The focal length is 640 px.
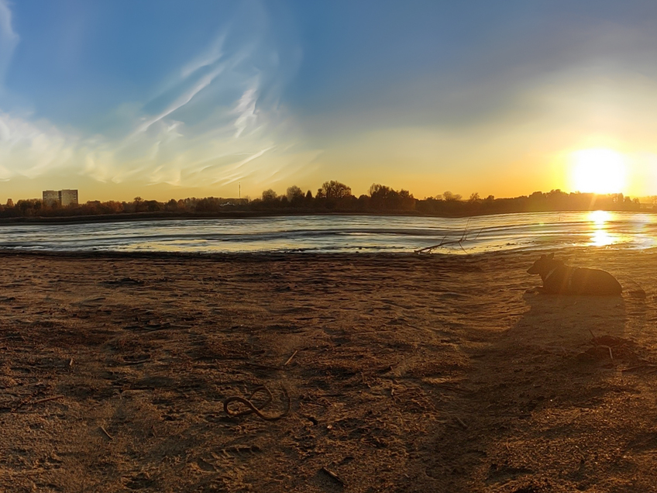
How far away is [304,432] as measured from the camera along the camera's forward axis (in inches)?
171

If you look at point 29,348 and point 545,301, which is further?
point 545,301

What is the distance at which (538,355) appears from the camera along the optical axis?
5.90m

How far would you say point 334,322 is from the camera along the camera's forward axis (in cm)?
776

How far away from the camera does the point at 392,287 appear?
36.2 feet

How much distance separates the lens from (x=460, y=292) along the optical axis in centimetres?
1053

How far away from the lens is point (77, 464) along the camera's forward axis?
4.02m

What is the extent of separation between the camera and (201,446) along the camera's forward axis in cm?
417

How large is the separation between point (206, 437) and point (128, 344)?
9.68ft

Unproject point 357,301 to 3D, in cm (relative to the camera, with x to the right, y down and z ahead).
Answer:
(46, 81, 950)

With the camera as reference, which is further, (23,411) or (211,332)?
(211,332)

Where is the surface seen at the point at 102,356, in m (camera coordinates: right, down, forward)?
(-2.18, 1.08, 6.55)

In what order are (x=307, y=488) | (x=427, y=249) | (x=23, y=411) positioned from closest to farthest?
(x=307, y=488), (x=23, y=411), (x=427, y=249)

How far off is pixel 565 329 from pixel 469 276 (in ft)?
19.7

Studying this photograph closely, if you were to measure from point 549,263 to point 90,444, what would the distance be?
8.79 meters

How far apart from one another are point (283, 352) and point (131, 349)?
1.58m

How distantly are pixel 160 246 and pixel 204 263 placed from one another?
8.29 m

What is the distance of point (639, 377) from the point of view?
4999 mm

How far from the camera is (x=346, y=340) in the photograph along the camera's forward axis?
6.80 metres

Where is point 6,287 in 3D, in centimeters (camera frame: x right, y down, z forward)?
(-572, 75, 1216)

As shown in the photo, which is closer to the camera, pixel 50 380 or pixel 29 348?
pixel 50 380

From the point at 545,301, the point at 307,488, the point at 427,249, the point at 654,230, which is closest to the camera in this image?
the point at 307,488

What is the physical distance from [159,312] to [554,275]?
5780 millimetres
